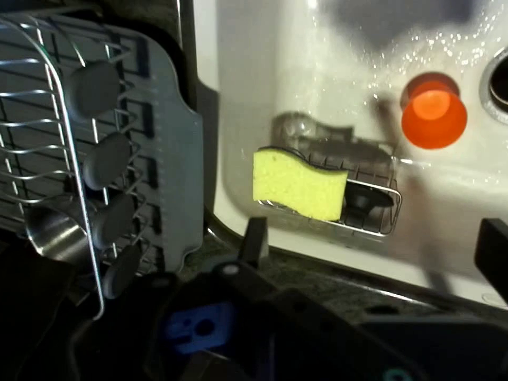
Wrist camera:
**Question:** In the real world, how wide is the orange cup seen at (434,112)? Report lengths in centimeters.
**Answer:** 7.9 centimeters

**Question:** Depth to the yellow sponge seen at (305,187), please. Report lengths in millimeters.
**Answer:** The depth is 468 millimeters.

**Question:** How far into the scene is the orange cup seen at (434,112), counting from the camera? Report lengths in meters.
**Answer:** The orange cup seen at (434,112) sits about 0.507 meters away.

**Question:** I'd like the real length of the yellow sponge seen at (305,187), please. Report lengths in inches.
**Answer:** I'd put the yellow sponge seen at (305,187) at 4.5 inches.

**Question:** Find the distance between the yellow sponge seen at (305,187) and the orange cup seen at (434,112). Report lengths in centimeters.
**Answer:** Roughly 19.9 centimeters in a straight line.

